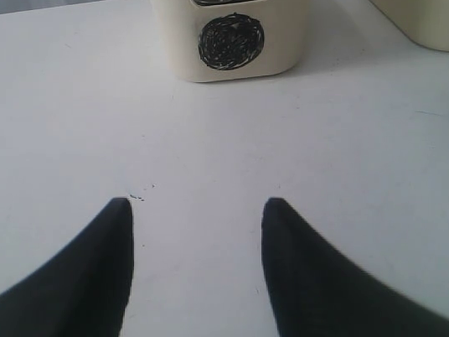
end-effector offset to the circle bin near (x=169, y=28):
Left 0.9in, up 0.6in and forward 11.4in
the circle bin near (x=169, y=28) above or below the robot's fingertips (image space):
Above
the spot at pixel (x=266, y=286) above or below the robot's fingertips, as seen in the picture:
Below
